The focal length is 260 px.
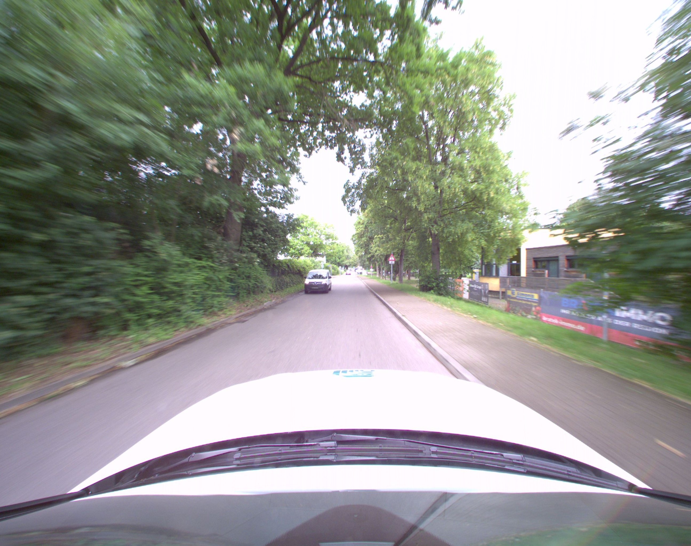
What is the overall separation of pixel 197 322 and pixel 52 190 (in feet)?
15.0

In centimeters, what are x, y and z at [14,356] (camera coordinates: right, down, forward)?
(-474, 119, 364)

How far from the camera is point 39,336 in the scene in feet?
13.1

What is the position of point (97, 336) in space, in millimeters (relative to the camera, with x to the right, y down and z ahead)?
(-4819, 1225, 4931)

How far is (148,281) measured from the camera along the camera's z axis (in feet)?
19.2

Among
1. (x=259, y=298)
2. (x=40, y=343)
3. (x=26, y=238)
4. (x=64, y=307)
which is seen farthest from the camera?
(x=259, y=298)

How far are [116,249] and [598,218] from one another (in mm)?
8800

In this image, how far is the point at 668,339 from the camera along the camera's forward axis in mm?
4867

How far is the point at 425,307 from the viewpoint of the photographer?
32.6ft

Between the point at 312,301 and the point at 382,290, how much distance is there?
7.24 m

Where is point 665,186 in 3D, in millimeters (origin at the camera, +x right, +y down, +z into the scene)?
(4294, -1138, 3521)

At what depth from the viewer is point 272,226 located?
1277 centimetres

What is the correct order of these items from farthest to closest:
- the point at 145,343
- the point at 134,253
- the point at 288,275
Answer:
the point at 288,275
the point at 134,253
the point at 145,343

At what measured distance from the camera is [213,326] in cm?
729

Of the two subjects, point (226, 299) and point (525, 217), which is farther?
point (525, 217)

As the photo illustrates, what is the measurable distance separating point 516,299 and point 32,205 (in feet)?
68.9

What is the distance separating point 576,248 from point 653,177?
1609 millimetres

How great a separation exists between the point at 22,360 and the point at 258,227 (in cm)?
931

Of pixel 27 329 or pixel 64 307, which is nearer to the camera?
pixel 27 329

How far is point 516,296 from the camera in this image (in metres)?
17.4

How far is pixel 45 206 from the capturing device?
12.5ft

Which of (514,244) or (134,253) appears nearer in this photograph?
(134,253)

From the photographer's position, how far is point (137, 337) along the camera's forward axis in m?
5.06
